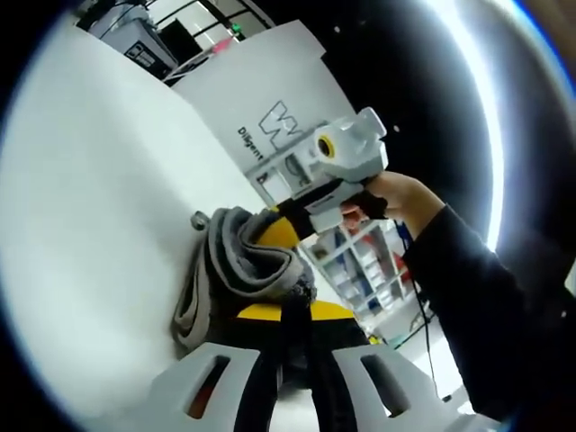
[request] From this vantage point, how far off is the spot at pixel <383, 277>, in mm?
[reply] Depth: 3259 mm.
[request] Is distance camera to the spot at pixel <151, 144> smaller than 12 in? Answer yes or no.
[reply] Yes.
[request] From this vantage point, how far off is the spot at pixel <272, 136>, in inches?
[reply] Approximately 97.5 in.
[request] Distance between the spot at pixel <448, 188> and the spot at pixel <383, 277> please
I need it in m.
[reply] Estimated: 2.073 m.
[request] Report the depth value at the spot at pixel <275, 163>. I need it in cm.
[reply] Roughly 202.1 cm from the viewpoint.
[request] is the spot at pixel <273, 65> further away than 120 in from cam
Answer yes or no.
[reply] No.
